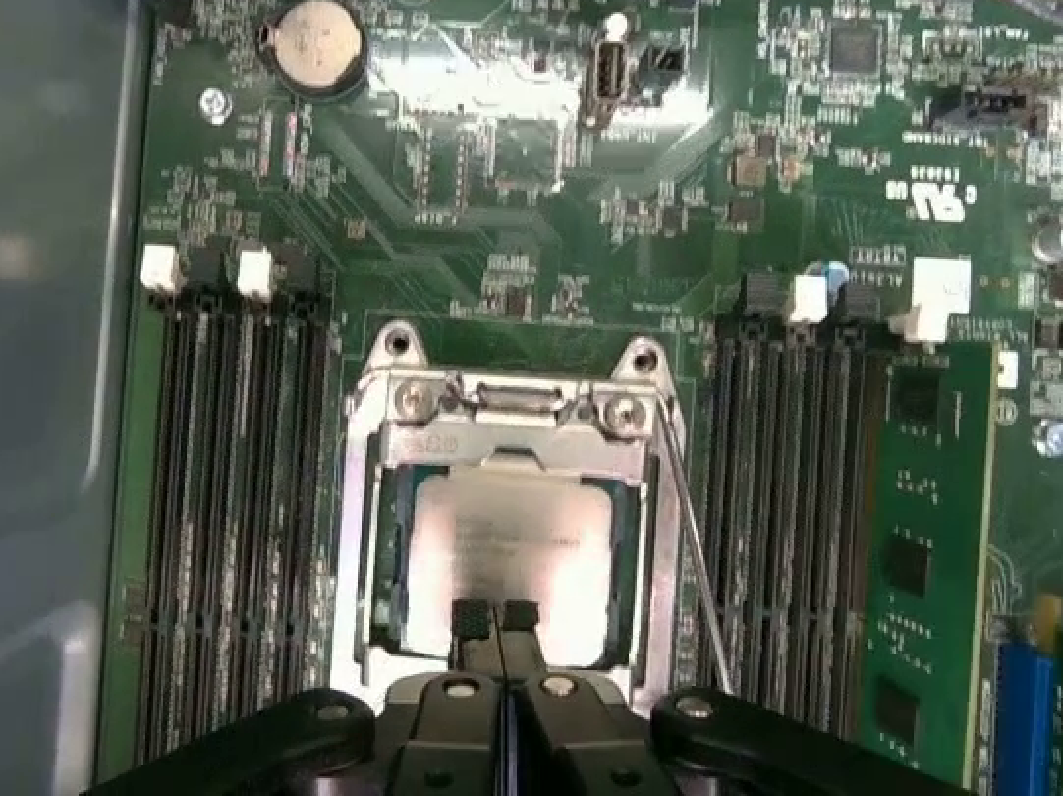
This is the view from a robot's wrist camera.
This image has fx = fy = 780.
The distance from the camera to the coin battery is 6.9 inches.
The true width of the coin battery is 0.9 inches.
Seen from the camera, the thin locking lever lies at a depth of 6.8 inches.
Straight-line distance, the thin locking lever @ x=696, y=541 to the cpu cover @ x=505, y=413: 2.0 inches.
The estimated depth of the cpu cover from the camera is 6.7 inches.
